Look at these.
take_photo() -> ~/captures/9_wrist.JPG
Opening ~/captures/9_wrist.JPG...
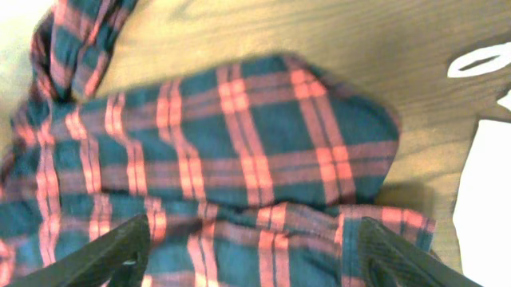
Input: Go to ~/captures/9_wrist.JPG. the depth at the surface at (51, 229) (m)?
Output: Roughly 0.329 metres.
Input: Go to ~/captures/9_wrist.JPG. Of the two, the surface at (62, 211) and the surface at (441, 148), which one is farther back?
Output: It would be the surface at (62, 211).
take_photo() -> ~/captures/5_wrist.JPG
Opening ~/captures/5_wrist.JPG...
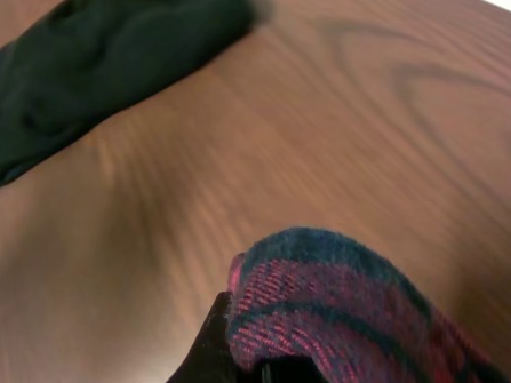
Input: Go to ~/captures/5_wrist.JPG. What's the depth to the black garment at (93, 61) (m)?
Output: About 0.370 metres.
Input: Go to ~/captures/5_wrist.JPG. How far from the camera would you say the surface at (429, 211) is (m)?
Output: 0.243 metres.
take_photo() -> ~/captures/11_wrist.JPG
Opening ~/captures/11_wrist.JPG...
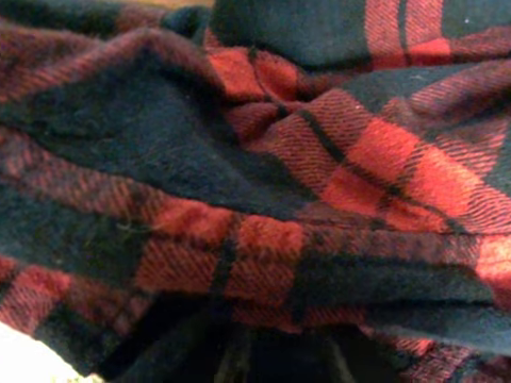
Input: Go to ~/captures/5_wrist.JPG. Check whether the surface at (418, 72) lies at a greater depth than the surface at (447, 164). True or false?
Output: True.
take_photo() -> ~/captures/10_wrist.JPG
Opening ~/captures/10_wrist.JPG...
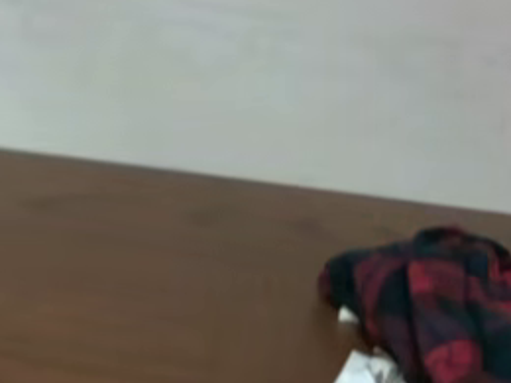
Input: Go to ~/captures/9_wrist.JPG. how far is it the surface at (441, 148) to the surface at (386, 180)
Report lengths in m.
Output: Best guess: 0.052 metres.
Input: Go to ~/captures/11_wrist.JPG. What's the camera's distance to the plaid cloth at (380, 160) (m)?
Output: Looks like 0.085 metres.
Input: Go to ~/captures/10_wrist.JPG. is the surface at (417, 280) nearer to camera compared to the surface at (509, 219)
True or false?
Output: True.
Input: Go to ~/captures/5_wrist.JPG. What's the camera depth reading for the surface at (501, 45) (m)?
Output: The depth is 0.286 metres.
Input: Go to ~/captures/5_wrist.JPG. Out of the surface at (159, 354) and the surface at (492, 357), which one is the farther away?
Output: It's the surface at (159, 354).
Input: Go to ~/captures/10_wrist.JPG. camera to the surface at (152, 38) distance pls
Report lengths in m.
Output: Somewhere near 0.573 metres.
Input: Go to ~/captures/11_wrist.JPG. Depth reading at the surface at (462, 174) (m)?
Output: Close to 0.078 metres.
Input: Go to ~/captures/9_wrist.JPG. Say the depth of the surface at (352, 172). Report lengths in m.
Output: I'd estimate 0.232 metres.
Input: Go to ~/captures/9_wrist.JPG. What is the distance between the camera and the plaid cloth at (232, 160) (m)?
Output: Somewhere near 0.265 metres.
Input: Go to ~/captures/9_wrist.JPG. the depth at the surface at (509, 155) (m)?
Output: I'd say 0.195 metres.
